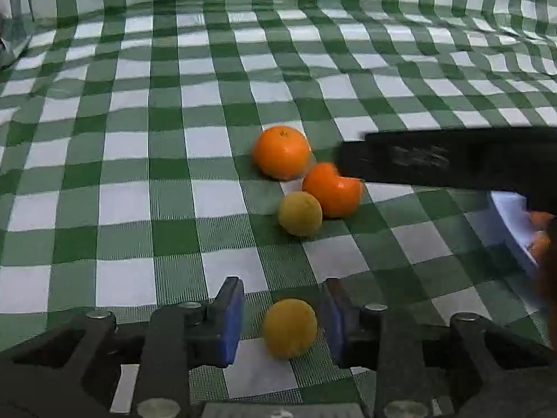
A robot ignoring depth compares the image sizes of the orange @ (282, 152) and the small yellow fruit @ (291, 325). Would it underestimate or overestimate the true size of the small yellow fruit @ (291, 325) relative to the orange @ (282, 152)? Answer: overestimate
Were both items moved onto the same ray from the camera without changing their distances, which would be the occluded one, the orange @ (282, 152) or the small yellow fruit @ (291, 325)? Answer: the orange
